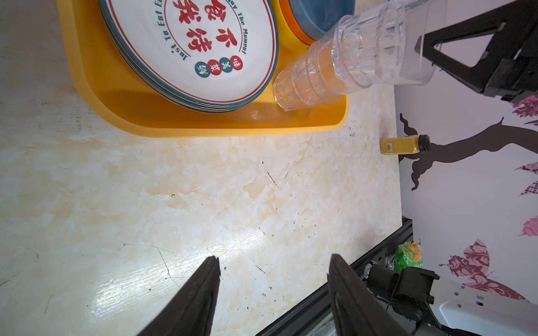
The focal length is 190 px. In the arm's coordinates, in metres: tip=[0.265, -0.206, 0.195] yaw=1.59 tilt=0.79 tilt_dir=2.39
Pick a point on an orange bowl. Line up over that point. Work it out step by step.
Orange bowl: pixel (292, 27)
Spot straight below the gripper: (188, 210)
Offset right in the picture ≈ 0.118 m
Offset up in the picture ≈ 0.239 m
Picture right, in the arm's axes = (cos(yaw), sin(yaw)) = (cos(1.59), sin(1.59)) = (-0.019, 1.000)
Picture up, in the arm's axes = (-sin(yaw), cos(yaw)) = (-1.000, -0.019)
Move = offset right × picture right + offset up × picture up = 0.118 × (-0.019, 1.000) + 0.239 × (-1.000, -0.019) = (-0.241, 0.113) m
New position = tip + move = (0.265, -0.206) + (-0.241, 0.113) = (0.024, -0.093) m
Length of the move = √((-0.241)² + 0.113²) = 0.266 m
Lined up before the move (within 0.02 m)? 0.266 ≥ 0.02, so no
